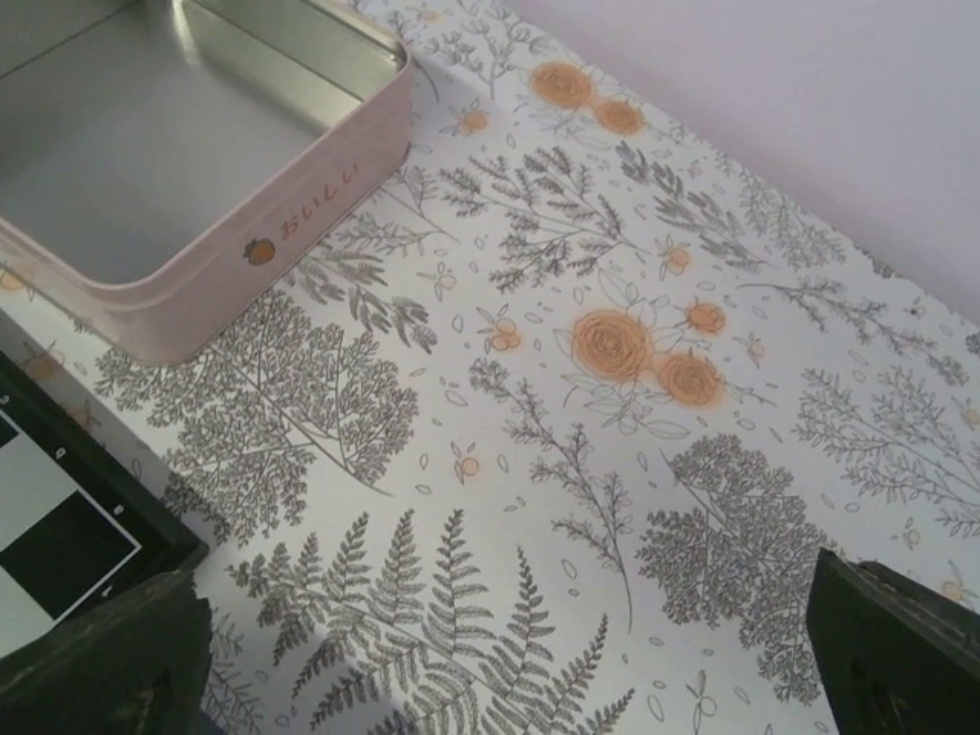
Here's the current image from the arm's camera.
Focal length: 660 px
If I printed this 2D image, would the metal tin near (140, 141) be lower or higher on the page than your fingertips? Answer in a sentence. In the 2D image, the metal tin near (140, 141) appears higher than the fingertips.
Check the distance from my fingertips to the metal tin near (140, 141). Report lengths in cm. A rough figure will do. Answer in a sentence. The separation between the fingertips and the metal tin near (140, 141) measures 33 centimeters.
